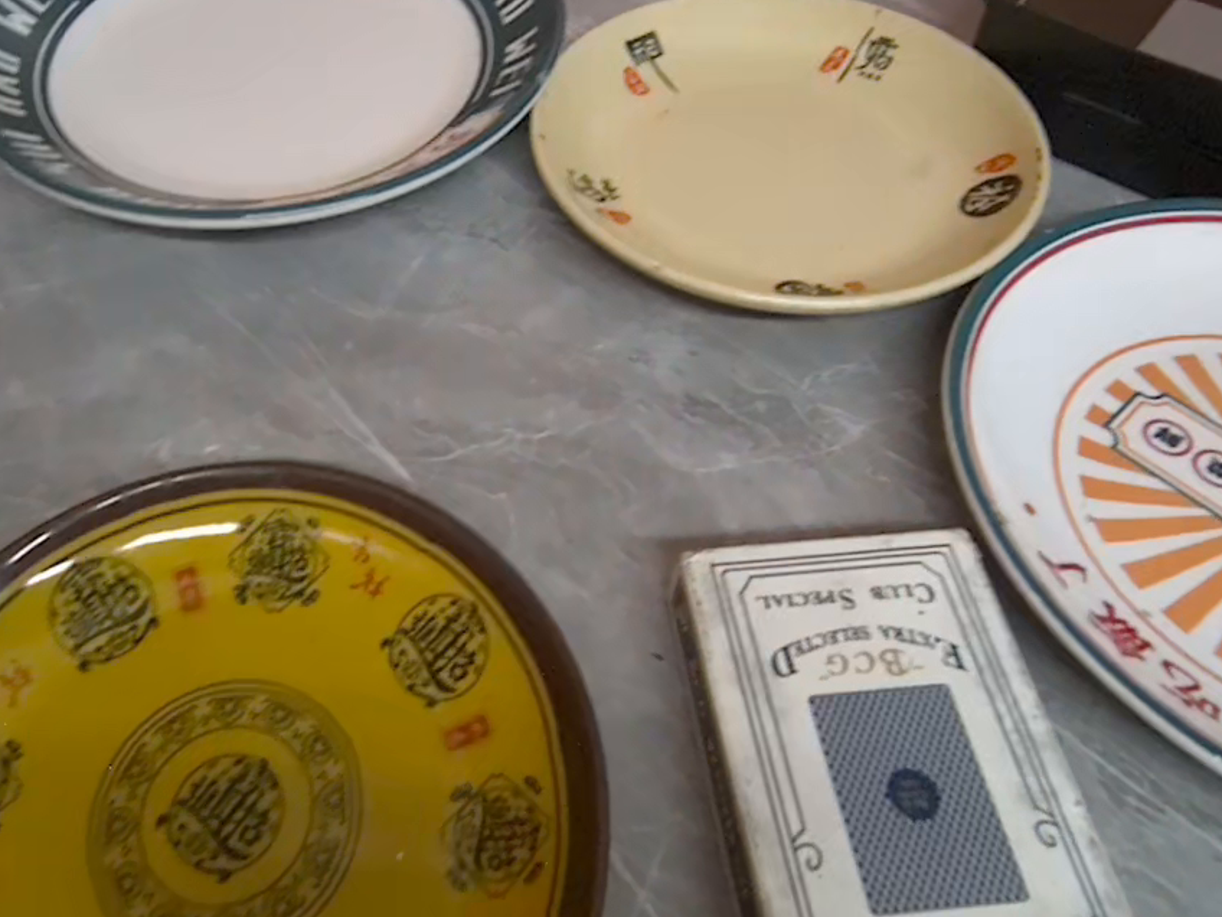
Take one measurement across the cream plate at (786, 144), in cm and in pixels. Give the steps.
True size: about 14.9 cm
Edge pixels: (533, 151), (1046, 151)
Apparent size = 1046 - 533 = 513 px
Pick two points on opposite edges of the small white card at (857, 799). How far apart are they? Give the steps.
True size: about 6.6 cm
Edge pixels: (725, 827), (1062, 758)
Apparent size = sqrt((1062 - 725)^2 + (827 - 758)^2) = 344 px
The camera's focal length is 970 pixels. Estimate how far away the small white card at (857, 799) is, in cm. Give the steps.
Distance = focal length * true size / apparent size = 970 * 6.6 / 344 = 18.6 cm
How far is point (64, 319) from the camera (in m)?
0.27
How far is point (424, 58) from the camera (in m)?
0.34
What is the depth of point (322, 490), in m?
0.22
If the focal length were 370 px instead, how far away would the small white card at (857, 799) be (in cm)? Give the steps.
Distance = focal length * true size / apparent size = 370 * 6.6 / 344 = 7.1 cm
